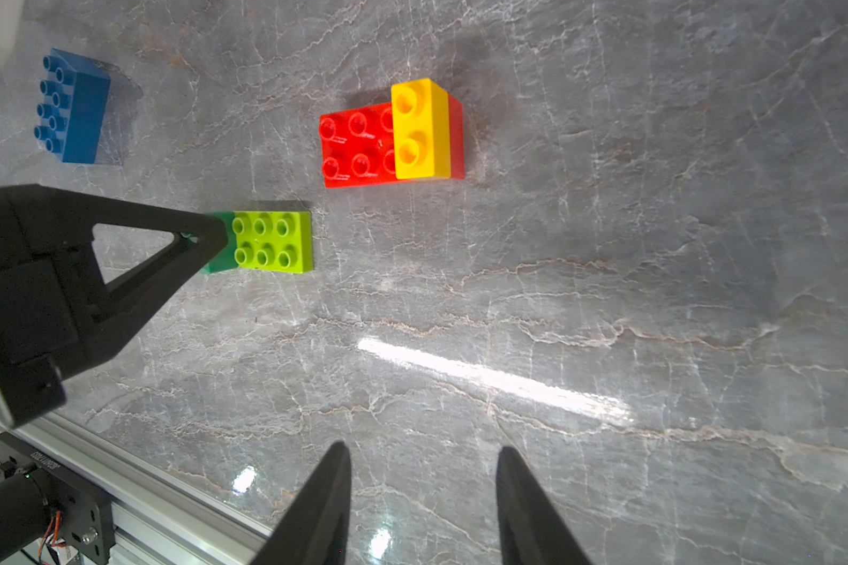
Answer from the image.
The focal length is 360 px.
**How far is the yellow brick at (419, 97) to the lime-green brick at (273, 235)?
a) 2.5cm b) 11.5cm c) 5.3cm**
b) 11.5cm

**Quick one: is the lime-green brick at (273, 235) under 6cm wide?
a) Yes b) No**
a) Yes

